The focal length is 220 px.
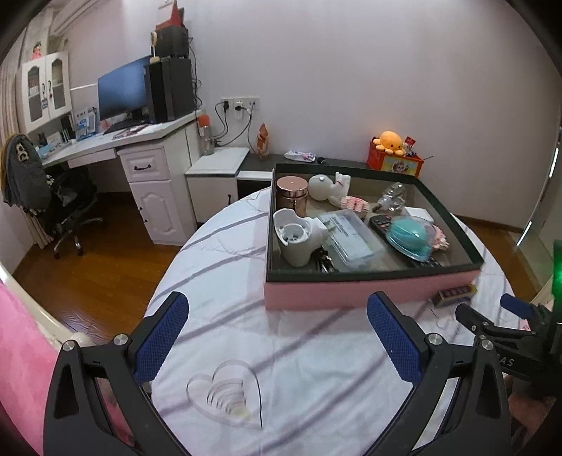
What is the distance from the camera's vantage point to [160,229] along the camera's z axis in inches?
46.70

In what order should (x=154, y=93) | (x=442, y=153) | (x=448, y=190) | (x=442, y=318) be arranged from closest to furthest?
(x=442, y=318)
(x=154, y=93)
(x=442, y=153)
(x=448, y=190)

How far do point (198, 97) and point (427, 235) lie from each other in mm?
1450

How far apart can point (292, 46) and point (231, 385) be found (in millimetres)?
1441

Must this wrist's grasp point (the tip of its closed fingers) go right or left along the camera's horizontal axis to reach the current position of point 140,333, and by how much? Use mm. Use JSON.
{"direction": "left", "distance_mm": 53}

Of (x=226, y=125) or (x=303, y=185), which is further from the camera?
(x=226, y=125)

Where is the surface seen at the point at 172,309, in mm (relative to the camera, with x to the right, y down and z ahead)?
(-48, 37, 89)

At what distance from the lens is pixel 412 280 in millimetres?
183

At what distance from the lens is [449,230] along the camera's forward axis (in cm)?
25.8

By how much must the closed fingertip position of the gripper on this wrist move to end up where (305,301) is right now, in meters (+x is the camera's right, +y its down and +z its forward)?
(0.029, 0.034, 0.071)

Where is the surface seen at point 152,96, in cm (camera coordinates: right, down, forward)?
(-65.3, -71.2, 84.4)

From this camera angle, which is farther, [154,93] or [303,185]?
[154,93]

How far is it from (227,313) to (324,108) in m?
1.32

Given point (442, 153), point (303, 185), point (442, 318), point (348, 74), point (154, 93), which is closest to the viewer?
point (442, 318)

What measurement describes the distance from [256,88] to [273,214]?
1.22 m

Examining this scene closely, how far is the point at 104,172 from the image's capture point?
1548mm

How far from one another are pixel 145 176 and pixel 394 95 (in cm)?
154.7

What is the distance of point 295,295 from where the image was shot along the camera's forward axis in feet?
0.64

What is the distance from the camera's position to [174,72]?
2.694 feet

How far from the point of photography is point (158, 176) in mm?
952

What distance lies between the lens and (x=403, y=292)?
0.20m

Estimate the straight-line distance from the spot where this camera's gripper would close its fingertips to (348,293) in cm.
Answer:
9.8

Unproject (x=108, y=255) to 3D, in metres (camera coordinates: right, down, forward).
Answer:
(-1.179, 0.170, 1.178)

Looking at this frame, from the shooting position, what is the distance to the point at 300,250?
226mm

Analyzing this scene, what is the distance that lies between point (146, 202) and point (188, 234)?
326 millimetres

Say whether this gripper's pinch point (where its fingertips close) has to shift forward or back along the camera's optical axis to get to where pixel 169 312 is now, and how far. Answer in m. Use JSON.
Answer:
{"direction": "back", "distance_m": 0.045}

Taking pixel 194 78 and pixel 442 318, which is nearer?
pixel 442 318
